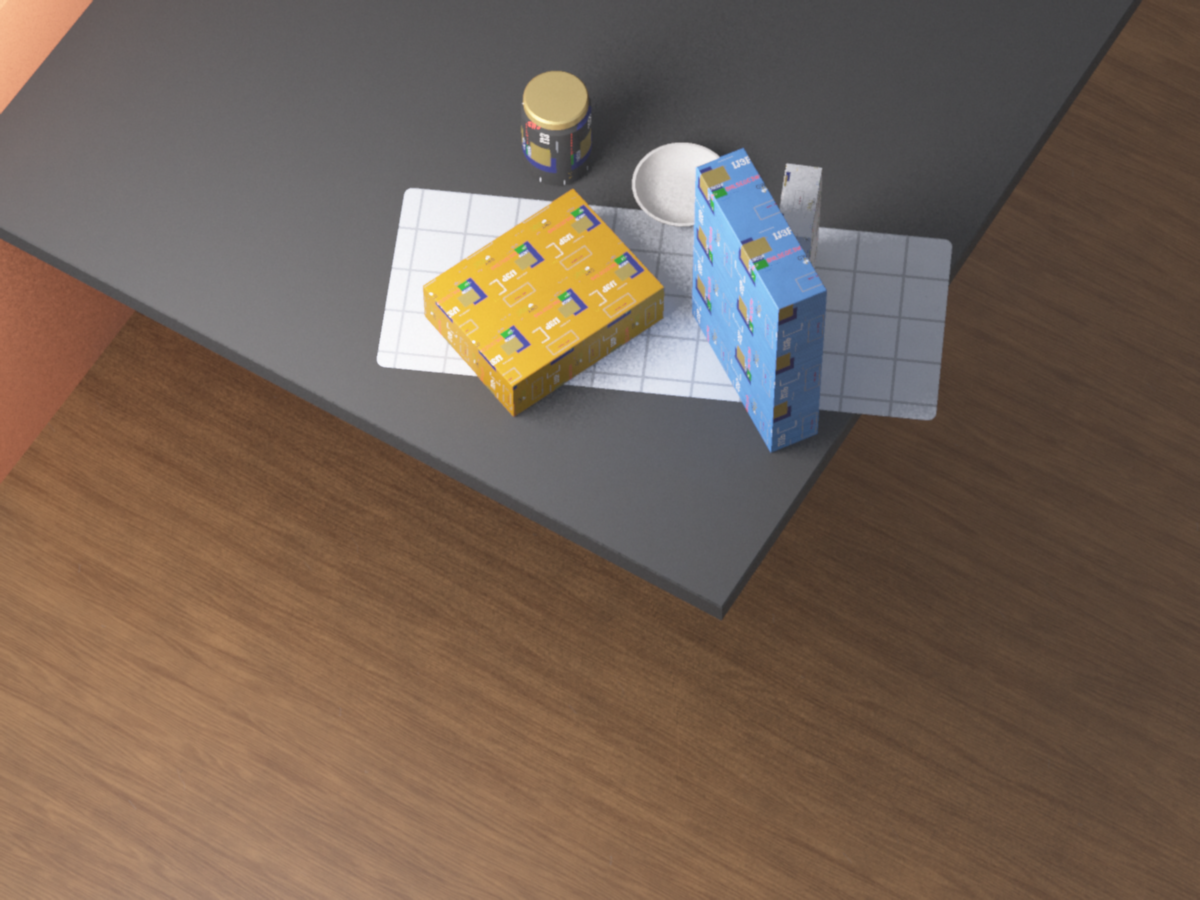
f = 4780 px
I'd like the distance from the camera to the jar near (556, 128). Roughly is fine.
5.3 m.
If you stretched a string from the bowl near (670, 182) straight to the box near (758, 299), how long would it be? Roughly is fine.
0.4 m.
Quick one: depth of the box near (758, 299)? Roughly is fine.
5.0 m.
